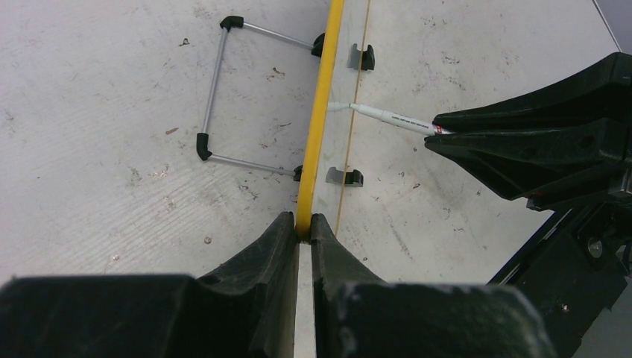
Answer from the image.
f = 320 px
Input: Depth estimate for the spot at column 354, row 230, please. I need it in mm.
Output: Approximately 356 mm.
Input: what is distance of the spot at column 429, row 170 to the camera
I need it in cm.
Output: Approximately 39.8 cm.
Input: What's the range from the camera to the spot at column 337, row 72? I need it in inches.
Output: Approximately 5.8 in.
